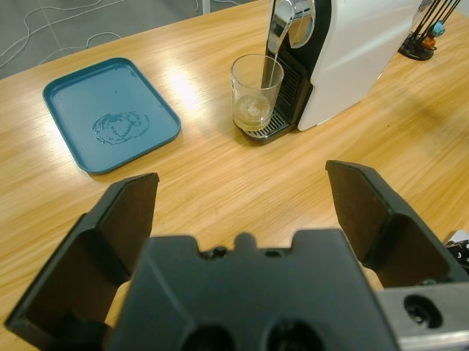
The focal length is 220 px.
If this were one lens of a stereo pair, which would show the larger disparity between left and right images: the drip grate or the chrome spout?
the chrome spout
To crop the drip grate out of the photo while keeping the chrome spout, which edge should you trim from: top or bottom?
bottom
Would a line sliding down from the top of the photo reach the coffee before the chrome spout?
no
